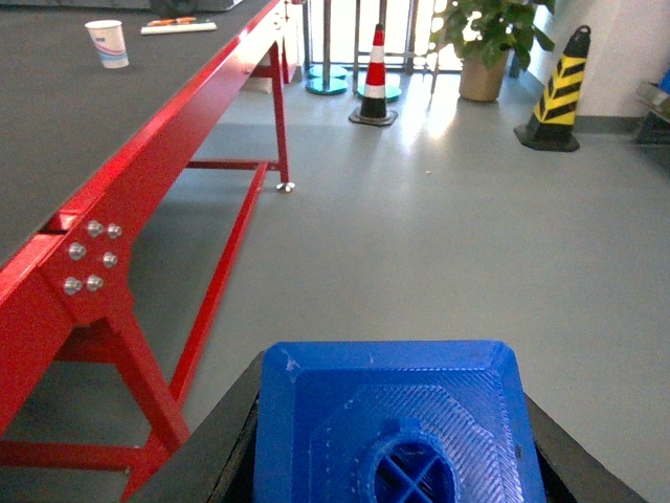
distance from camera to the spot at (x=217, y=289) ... 137.2 cm
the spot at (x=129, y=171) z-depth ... 60.4 cm
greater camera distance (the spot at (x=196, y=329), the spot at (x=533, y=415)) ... The spot at (x=196, y=329)
